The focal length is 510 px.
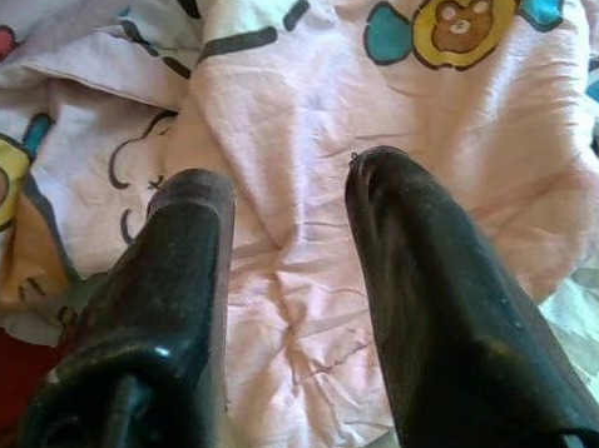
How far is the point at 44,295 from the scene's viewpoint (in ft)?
1.12

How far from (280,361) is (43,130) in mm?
229

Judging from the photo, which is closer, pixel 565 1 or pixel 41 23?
pixel 565 1

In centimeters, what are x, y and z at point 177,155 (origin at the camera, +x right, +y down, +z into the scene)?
(-8.3, -4.6, 33.4)

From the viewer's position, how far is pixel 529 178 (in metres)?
0.28

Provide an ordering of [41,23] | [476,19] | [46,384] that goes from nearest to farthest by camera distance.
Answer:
[46,384] → [476,19] → [41,23]

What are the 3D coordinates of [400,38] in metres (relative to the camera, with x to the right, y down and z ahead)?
(0.073, -0.135, 0.369)

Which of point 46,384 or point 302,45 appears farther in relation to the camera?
point 302,45

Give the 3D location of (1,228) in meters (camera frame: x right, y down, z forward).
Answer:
(-0.202, 0.003, 0.330)

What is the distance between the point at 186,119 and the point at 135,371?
0.28 metres

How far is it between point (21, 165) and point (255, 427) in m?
0.23

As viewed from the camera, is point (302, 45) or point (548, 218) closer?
point (548, 218)

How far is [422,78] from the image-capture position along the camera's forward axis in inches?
13.66

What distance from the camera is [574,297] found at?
330 mm

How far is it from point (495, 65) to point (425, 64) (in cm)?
5.7

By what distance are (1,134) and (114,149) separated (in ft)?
0.24

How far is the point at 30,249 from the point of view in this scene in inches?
12.80

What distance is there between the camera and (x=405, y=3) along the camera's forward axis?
1.234ft

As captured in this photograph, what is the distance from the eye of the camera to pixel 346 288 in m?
0.31

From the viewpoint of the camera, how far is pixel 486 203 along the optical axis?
28.9 cm

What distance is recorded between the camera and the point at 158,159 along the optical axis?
1.120 feet

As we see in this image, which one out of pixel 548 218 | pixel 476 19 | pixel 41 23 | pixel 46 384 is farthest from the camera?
pixel 41 23

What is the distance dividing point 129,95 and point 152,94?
0.050 ft
